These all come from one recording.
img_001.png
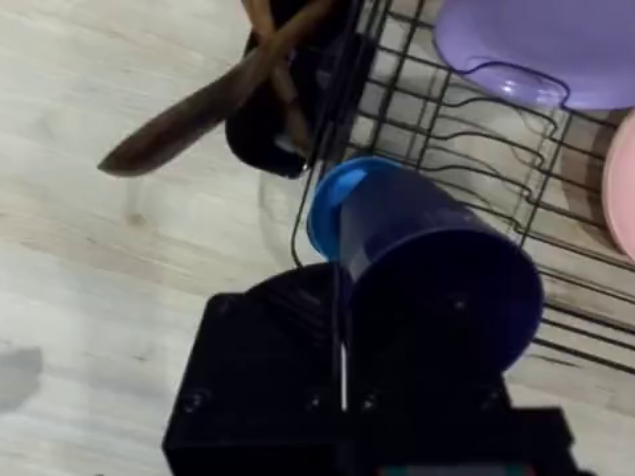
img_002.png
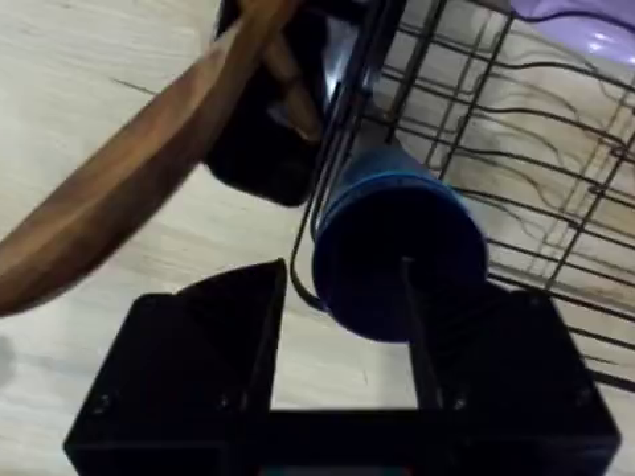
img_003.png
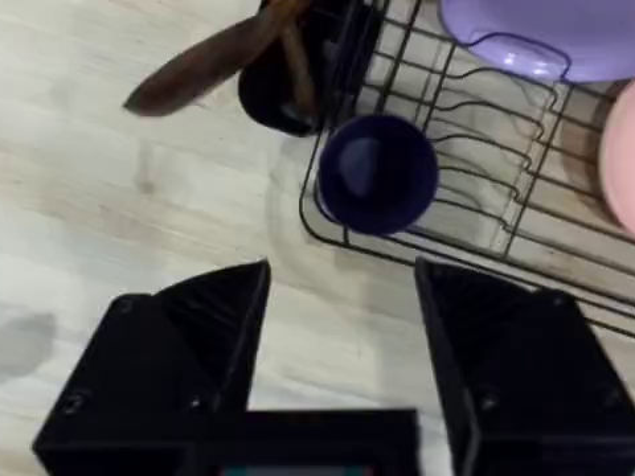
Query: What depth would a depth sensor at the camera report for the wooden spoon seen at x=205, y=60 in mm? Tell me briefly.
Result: Looks like 196 mm.
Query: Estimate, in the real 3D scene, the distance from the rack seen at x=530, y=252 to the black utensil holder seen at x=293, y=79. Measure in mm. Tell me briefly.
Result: Best guess: 274 mm.
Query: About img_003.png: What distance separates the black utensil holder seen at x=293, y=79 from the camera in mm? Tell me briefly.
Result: Roughly 341 mm from the viewpoint.
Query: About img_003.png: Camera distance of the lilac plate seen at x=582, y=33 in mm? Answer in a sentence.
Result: The depth is 361 mm.
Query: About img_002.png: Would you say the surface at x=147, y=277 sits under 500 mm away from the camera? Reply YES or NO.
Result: YES
